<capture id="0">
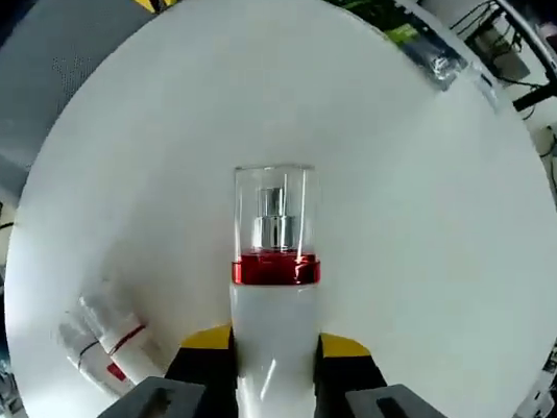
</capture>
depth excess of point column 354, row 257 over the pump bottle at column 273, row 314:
4.4 centimeters
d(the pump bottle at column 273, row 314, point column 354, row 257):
6.5 centimeters
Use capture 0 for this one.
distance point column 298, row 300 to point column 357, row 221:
6.5 centimeters
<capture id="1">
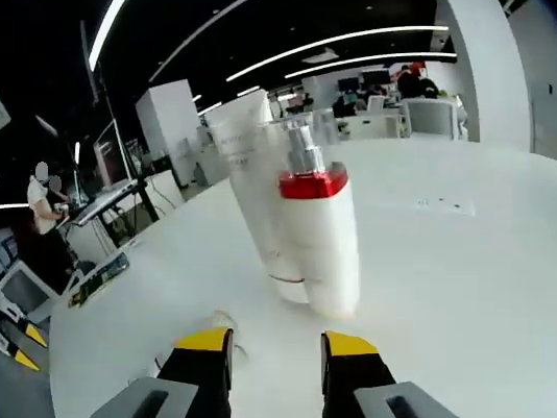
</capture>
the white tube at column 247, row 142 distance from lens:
14.2 centimeters
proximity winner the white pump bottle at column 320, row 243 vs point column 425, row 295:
the white pump bottle at column 320, row 243
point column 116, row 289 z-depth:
30.1 centimeters
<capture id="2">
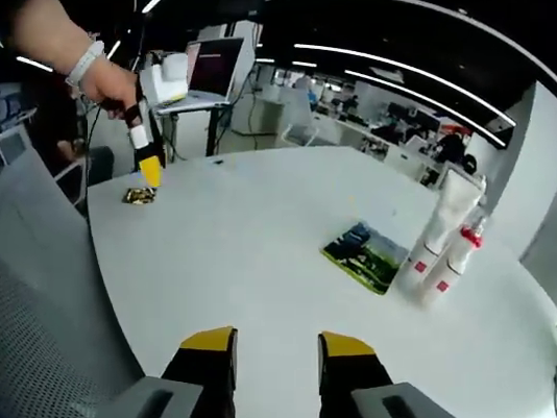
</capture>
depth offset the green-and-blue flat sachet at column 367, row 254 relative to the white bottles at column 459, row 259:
11.8 centimeters
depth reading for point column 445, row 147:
321.1 centimeters
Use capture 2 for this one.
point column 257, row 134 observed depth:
364.5 centimeters
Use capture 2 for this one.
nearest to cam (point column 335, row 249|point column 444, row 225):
point column 444, row 225
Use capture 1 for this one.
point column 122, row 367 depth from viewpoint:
15.0 centimeters
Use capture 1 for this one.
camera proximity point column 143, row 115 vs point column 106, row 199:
point column 106, row 199
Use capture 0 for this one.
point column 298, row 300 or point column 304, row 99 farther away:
point column 304, row 99
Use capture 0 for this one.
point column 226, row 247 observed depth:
11.9 centimeters
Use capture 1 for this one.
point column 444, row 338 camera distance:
11.6 centimeters
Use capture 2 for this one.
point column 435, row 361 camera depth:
17.4 centimeters
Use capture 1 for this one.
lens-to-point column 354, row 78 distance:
417.3 centimeters
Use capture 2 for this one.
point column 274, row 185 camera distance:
48.0 centimeters
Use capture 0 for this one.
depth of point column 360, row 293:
11.9 centimeters
